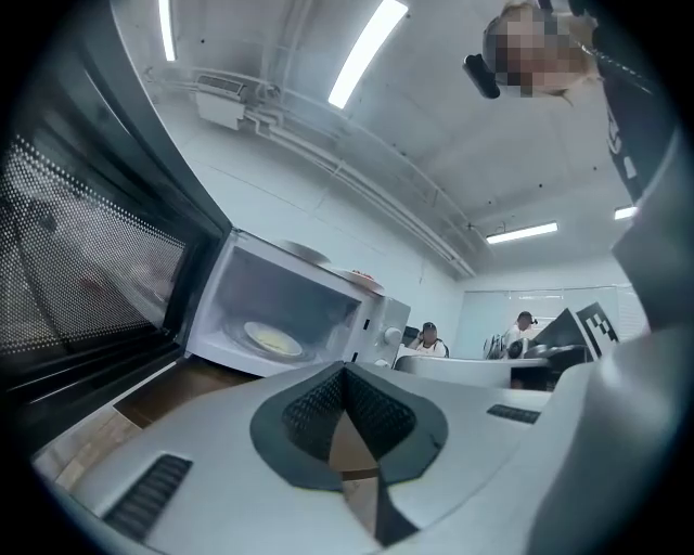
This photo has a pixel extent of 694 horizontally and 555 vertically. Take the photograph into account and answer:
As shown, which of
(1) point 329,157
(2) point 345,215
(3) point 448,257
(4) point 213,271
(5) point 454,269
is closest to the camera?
(4) point 213,271

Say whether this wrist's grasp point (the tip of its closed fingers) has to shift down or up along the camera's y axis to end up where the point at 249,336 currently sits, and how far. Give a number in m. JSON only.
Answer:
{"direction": "down", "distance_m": 0.069}

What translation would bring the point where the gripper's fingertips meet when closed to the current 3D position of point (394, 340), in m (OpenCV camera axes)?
(0.095, 0.087, 0.225)

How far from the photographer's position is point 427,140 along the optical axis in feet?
6.54

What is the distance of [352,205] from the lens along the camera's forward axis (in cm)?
268.4

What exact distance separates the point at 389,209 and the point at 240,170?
2433mm

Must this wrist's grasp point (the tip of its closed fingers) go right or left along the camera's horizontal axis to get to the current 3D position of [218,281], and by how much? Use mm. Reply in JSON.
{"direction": "left", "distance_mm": 222}

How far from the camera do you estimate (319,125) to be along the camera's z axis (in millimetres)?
1941

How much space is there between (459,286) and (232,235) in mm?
4671

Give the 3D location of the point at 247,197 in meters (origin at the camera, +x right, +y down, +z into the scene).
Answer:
(-1.420, -1.132, 2.017)

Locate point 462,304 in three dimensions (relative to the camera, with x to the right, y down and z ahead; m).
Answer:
(2.857, 0.686, 3.531)

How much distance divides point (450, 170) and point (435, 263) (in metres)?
1.98

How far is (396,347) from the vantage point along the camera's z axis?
35.0 cm

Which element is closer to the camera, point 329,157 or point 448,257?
point 329,157

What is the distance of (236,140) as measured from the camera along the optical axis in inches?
74.97

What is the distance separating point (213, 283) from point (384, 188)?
119.02 inches

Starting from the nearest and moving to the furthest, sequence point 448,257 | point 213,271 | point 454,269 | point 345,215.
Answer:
point 213,271 < point 345,215 < point 448,257 < point 454,269

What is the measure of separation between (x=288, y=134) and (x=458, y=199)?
328.4cm

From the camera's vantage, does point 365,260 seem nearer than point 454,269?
Yes

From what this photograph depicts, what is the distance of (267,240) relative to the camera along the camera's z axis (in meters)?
0.27

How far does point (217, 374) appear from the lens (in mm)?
216

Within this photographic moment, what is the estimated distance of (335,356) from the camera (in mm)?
349

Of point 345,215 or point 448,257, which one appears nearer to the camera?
point 345,215

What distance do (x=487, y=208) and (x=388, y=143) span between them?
7.861ft

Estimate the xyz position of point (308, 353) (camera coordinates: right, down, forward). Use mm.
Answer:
(-96, 195, 384)

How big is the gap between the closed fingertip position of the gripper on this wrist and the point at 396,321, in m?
0.27

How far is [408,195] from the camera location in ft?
9.19
